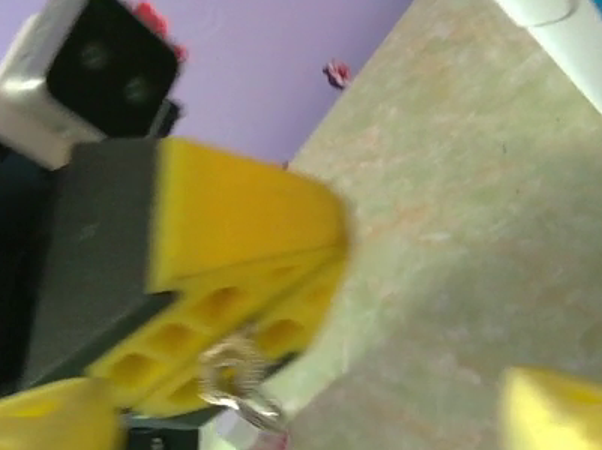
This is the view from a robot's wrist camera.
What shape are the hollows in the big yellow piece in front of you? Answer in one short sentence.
The hollows are round.
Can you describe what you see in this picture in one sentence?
A blurry close-up shows a yellow and dark grey object with a silvery metal loop near it, over a mottled greenish-beige surface beside a purple area, with yellow tips at the bottom corners.
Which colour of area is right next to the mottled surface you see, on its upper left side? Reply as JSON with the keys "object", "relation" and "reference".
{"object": "purple area", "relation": "next to", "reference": "mottled surface"}
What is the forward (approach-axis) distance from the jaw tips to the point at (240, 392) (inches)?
1.2 inches in the pointing direction.
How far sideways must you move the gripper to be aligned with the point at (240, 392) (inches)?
That's 0.6 inches left.
